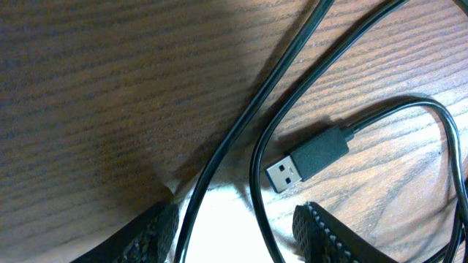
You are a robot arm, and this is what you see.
(1) What is the depth gap between the gripper fingertips and the black USB plug located at (311, 156), along the approach direction only?
Solution: 19 millimeters
(2) Which way must you shift to be aligned with the black USB plug located at (311, 156): left or right?
Solution: right
(3) Tell me whether the black USB plug located at (311, 156) is above or below the gripper axis in the wrist view, and how far.
Solution: 16 millimeters up
